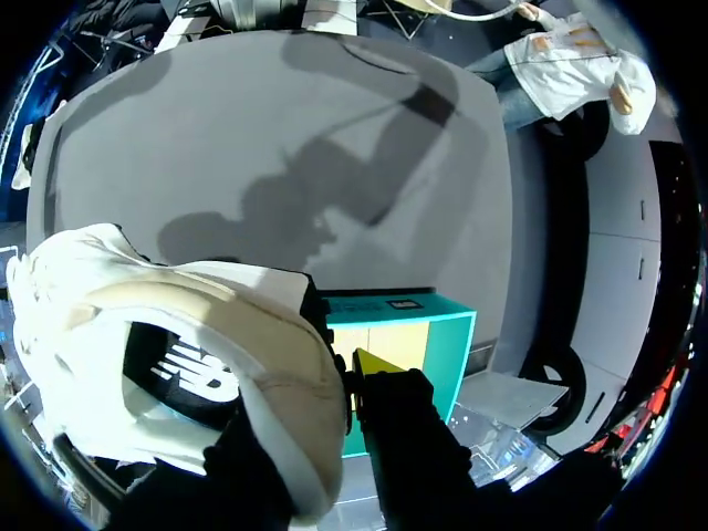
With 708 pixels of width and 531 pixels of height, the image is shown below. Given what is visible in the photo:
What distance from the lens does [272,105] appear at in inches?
14.19

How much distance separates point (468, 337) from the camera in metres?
0.363

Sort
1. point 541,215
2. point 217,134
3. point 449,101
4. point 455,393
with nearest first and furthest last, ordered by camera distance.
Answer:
point 217,134 → point 455,393 → point 449,101 → point 541,215

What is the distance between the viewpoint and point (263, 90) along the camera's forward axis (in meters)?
0.349

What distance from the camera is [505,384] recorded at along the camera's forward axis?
44.6cm

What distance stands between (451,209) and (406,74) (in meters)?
0.348

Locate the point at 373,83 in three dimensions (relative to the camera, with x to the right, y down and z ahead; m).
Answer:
(0.056, -0.395, 0.394)

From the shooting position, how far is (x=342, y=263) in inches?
17.14

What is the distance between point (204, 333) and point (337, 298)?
365 millimetres

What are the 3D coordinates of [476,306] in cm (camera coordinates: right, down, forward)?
(32.8, 10.7, 52.8)

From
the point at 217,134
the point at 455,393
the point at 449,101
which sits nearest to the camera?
the point at 217,134

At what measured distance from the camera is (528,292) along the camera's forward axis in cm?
160.6

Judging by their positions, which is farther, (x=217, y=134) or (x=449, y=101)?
(x=449, y=101)

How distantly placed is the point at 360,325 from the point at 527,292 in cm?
202.9

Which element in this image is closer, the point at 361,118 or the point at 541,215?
the point at 361,118

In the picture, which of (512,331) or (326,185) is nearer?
(326,185)

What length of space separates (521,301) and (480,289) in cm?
160.1

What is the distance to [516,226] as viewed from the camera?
1.479 metres

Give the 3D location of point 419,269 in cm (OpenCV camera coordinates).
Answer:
(15.1, 0.9, 47.3)

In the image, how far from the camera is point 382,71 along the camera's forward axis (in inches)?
15.49

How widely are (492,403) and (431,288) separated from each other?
30.5 cm

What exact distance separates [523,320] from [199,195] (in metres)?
2.351

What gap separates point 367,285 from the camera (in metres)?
0.453
